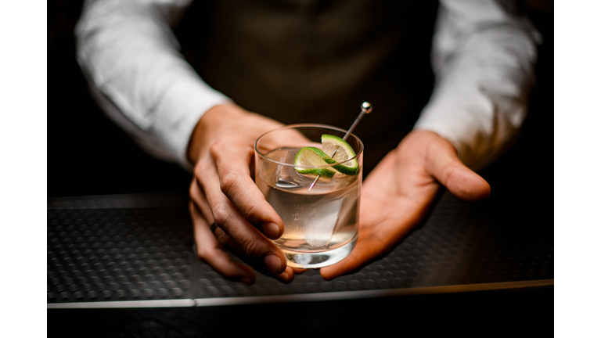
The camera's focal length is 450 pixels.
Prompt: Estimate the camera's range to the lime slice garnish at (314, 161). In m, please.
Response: 0.337 m.

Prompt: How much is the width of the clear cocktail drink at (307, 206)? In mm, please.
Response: 70 mm.

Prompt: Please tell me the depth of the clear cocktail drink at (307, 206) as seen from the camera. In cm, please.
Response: 34.6 cm.

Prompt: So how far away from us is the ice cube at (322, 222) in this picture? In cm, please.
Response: 35.4 cm.

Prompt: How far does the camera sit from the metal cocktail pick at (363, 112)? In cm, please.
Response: 37.3 cm.

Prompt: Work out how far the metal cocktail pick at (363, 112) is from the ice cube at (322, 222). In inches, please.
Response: 3.8 in.

